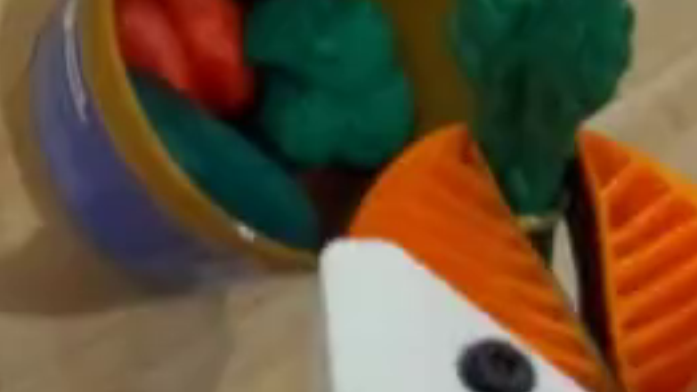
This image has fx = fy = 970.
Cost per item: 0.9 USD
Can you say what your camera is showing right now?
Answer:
An orange and white gripper is holding a dark green, leafy-looking object beside a blue container with a yellowish-brown rim that has red and green objects in it.
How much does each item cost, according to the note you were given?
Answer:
Each item costs 0.9 USD.
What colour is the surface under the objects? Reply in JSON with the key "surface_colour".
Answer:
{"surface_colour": "beige"}
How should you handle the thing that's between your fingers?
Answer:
Keep a steady, gentle grip on its narrow lower end so that it doesn't slip or get squashed.
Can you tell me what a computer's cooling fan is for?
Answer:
It moves air over the hot parts of a computer to stop them from overheating.
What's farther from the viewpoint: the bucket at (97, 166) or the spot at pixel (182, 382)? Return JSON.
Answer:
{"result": "spot at pixel (182, 382)"}
